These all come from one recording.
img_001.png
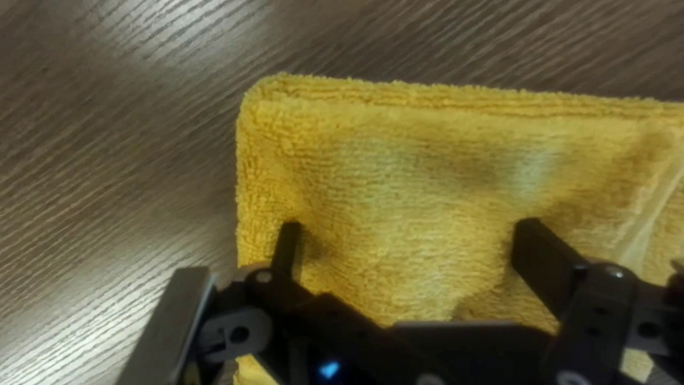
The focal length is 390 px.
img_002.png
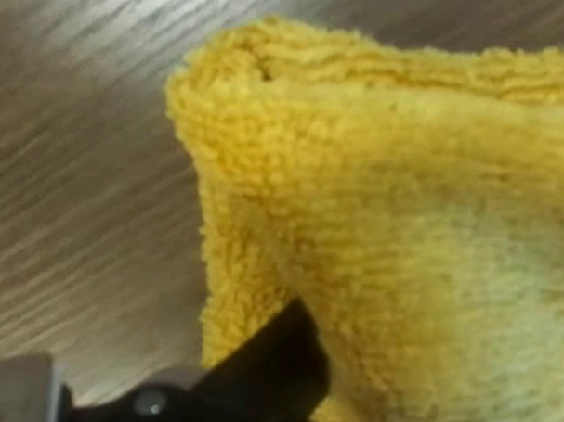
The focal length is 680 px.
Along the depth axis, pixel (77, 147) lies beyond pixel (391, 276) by 24 millimeters.
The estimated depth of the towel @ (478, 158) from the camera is 128 millimeters.
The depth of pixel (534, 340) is 138 millimeters.
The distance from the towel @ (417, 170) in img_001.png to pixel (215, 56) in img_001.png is 91 millimeters.
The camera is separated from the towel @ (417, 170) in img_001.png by 148 millimeters.
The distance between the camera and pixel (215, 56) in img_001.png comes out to 154 millimeters.
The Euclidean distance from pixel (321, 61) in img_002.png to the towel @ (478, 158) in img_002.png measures 37 millimeters.
